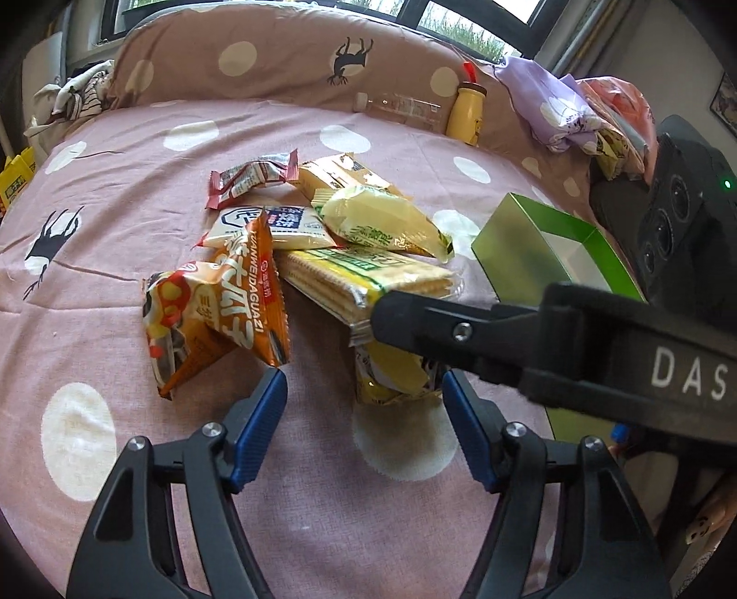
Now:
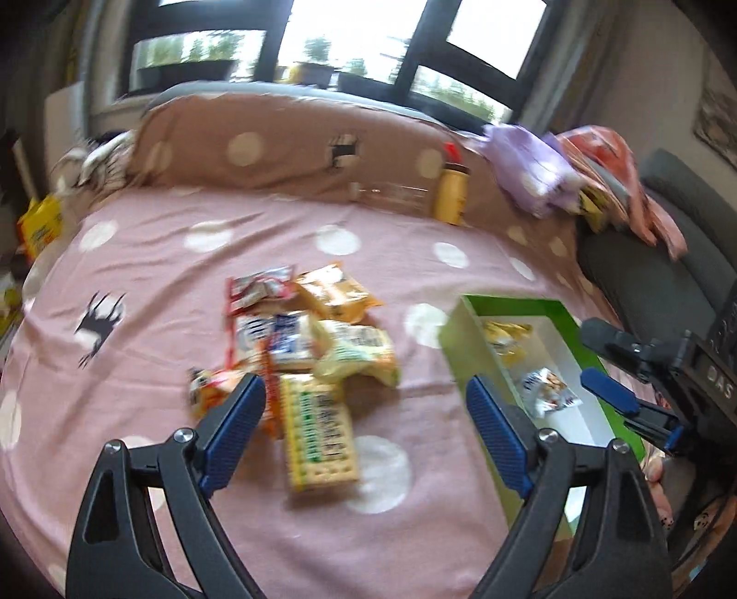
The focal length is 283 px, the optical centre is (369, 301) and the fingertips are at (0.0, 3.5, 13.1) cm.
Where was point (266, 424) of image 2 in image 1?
[258, 341]
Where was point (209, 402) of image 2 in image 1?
[169, 312]
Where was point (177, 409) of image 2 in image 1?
[130, 337]
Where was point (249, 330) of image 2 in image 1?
[236, 217]
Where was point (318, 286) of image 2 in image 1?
[328, 171]
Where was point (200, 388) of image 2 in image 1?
[154, 288]
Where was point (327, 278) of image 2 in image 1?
[339, 165]
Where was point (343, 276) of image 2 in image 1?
[357, 165]
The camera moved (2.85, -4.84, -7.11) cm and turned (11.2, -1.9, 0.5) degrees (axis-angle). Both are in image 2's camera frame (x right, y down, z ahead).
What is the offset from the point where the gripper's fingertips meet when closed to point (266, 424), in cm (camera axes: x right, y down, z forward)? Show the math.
Same point in image 1: (258, 341)
Lens distortion: too large to triangulate
Depth by eye ≈ 18.2 cm
Right of the camera ≈ -7.5 cm
Down from the camera ≈ 9.0 cm
From the fingertips = (right, down, depth) − fingertips = (-7.5, 9.0, 18.2) − (0.0, 3.5, 13.1) = (-7.5, 5.5, 5.1) cm
Is that point where the fingertips would close? no
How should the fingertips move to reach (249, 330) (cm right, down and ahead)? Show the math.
Same point in image 1: (236, 217)
Lens distortion: too large to triangulate
Depth by eye ≈ 26.7 cm
Right of the camera ≈ -12.0 cm
Down from the camera ≈ 3.0 cm
From the fingertips = (right, down, depth) − fingertips = (-12.0, 3.0, 26.7) − (0.0, 3.5, 13.1) = (-12.0, -0.5, 13.6) cm
Is that point where the fingertips would close? no
